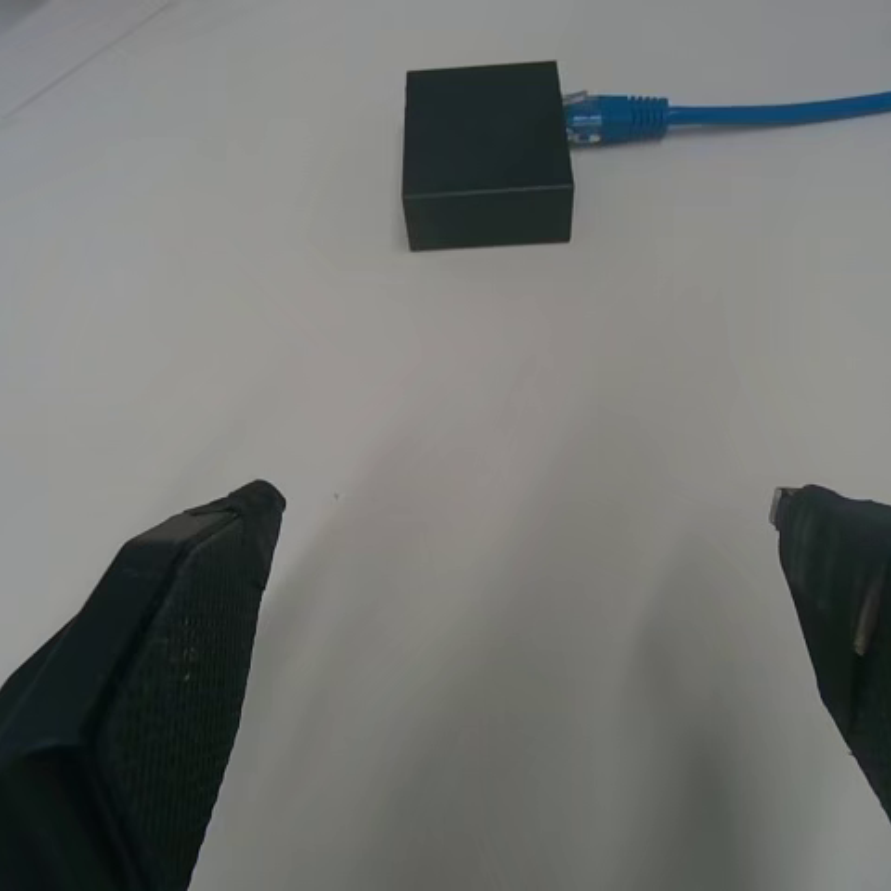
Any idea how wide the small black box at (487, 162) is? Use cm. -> 4.3 centimeters
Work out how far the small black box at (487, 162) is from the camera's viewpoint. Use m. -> 0.191 meters
